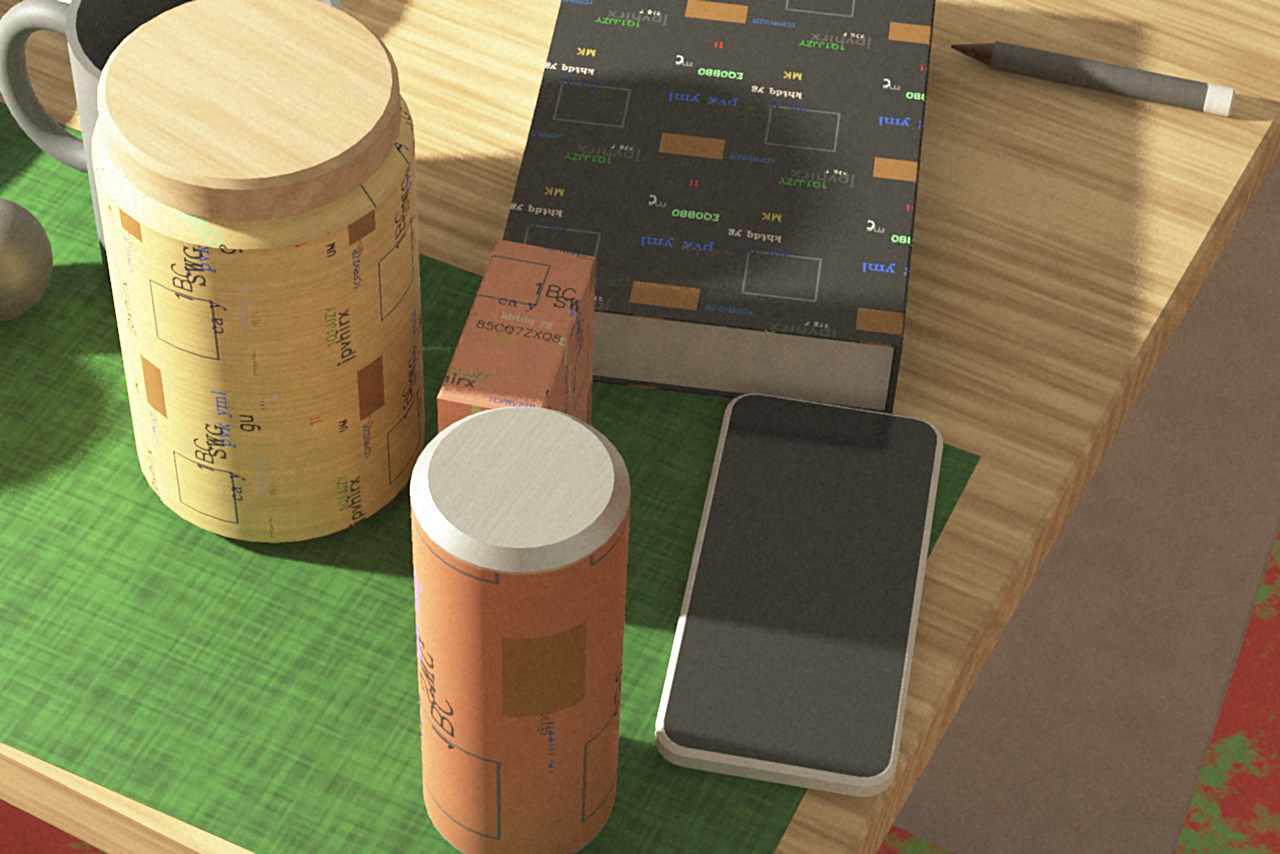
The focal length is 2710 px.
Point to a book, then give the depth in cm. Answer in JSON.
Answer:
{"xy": [735, 189], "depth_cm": 87.2}

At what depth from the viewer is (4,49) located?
0.856m

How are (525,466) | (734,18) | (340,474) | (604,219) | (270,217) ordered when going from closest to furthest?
(525,466)
(270,217)
(340,474)
(604,219)
(734,18)

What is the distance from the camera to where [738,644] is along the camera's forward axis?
0.778 meters

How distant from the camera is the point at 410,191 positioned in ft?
2.444

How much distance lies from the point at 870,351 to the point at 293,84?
0.207m

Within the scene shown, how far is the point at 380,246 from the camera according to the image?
2.417ft

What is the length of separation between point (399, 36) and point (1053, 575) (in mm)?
763

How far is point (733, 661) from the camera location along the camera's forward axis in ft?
2.540

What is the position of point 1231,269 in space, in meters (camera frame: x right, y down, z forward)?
(0.304, -0.081, 1.392)

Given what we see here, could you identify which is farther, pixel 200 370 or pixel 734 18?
pixel 734 18

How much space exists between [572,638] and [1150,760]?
1089mm

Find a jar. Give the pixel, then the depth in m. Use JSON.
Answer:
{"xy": [264, 264], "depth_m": 0.717}

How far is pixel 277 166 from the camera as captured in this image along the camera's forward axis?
705mm

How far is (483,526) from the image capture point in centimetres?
64.1

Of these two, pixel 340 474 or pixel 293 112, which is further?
pixel 340 474

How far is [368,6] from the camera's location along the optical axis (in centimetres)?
97.9

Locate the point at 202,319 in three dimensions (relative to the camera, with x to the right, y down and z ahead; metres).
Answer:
(-0.118, -0.029, 0.734)

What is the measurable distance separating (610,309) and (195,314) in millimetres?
150
